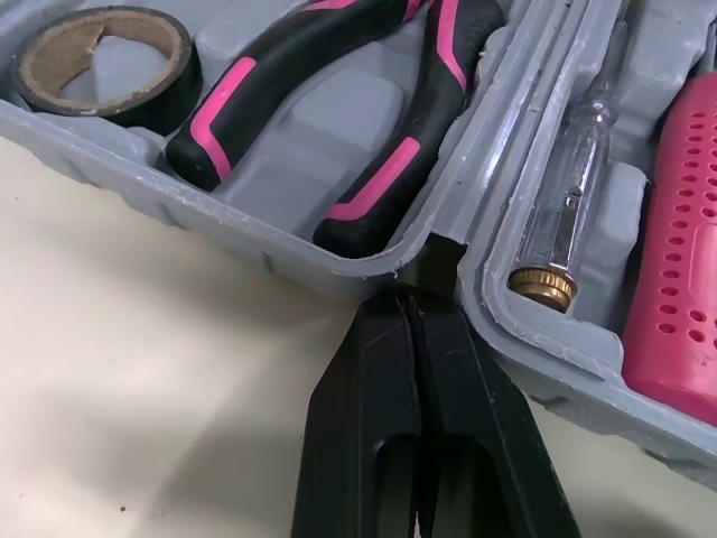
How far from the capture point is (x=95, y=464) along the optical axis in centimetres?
8.5

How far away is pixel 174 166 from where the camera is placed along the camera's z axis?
0.102 metres

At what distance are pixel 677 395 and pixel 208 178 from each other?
107 millimetres

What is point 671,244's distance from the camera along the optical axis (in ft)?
0.327

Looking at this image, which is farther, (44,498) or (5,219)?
(5,219)

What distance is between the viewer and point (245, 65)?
0.110m

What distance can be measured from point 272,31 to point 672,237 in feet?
0.368

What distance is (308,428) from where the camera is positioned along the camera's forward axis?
6.0cm

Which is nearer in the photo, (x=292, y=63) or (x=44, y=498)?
(x=44, y=498)

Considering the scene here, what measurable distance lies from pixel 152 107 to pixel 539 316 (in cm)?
10.0

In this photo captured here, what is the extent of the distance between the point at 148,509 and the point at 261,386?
0.100 ft

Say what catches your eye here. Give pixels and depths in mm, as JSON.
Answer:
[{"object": "pliers", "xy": [278, 81], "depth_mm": 113}, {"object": "tape roll", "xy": [99, 57], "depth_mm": 116}, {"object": "tester screwdriver", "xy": [571, 202], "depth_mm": 101}]

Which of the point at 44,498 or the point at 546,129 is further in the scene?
the point at 546,129

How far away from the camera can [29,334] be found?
0.311 ft

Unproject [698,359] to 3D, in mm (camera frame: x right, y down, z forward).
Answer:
(65, 17, 84)

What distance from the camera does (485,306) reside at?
0.255ft

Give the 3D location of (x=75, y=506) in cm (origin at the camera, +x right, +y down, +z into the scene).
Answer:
(-5.4, 4.5, 8.2)

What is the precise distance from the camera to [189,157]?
0.327ft
